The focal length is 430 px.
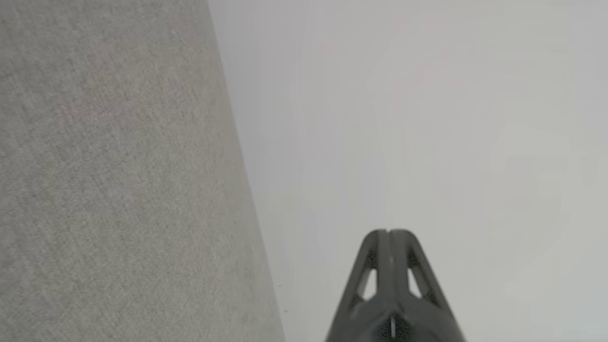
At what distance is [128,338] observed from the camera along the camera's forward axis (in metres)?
0.245

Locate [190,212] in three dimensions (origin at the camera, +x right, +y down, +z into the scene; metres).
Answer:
(-0.075, 0.028, 0.314)

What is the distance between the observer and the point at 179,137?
306mm

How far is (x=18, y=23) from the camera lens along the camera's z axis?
0.623 feet

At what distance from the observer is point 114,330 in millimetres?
237

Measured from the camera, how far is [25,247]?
190 mm

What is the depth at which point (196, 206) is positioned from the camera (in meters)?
0.325

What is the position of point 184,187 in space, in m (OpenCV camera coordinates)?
(-0.078, 0.011, 0.309)

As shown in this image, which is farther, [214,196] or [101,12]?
[214,196]

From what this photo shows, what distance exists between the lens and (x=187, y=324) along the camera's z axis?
0.995 feet

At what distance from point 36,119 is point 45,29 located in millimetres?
39

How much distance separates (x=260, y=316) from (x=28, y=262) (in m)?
0.299

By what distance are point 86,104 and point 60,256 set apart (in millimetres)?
71

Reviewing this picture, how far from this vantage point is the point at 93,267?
0.734ft

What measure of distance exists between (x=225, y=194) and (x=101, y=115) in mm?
163

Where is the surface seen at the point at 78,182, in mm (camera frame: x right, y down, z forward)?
(-100, 5, 216)

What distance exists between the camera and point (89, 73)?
22.7cm

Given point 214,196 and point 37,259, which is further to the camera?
point 214,196

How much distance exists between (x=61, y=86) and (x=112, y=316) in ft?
0.370

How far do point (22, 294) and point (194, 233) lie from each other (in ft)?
0.449
